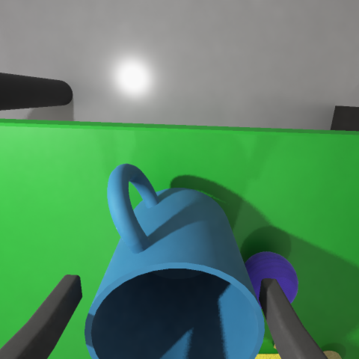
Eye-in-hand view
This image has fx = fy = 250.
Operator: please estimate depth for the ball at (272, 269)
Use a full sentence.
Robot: The range from the camera to the ball at (272, 269) is 17.5 centimetres.
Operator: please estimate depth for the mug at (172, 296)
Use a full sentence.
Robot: The range from the camera to the mug at (172, 296) is 19.4 centimetres.
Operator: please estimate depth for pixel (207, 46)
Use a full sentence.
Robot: The range from the camera to pixel (207, 46) is 89.7 centimetres.
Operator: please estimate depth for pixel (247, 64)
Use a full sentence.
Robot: The range from the camera to pixel (247, 64) is 91.4 centimetres.
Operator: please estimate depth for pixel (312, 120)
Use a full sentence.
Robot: The range from the camera to pixel (312, 120) is 97.4 centimetres.
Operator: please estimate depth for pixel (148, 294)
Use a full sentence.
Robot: The range from the camera to pixel (148, 294) is 18.7 centimetres.
